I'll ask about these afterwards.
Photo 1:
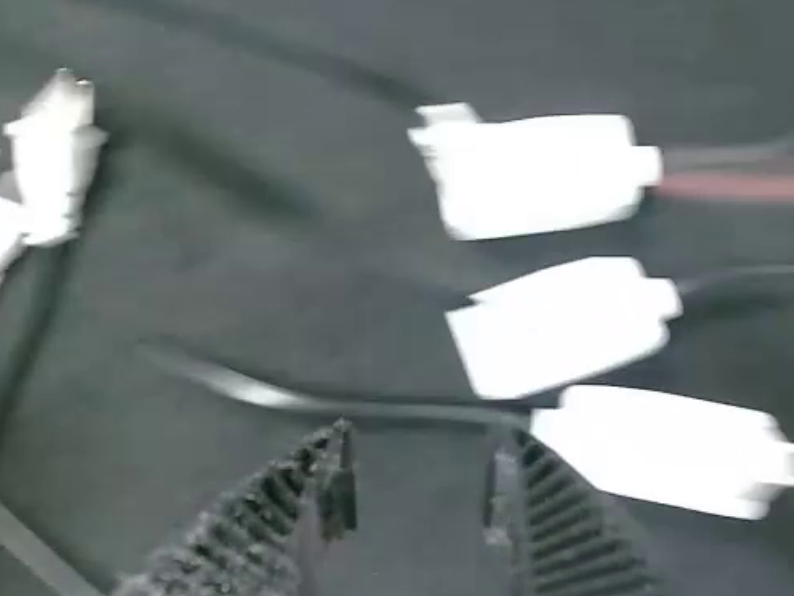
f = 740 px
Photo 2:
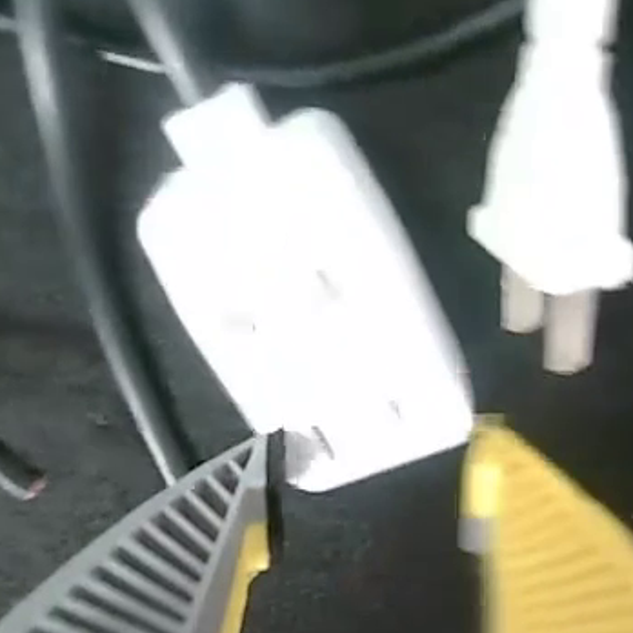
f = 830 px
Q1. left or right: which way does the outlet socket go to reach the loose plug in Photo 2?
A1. Right

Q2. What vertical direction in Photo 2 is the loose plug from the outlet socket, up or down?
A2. Up

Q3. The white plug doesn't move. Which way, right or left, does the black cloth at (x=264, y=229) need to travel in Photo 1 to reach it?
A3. Right

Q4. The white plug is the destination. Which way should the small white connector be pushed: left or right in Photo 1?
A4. Right

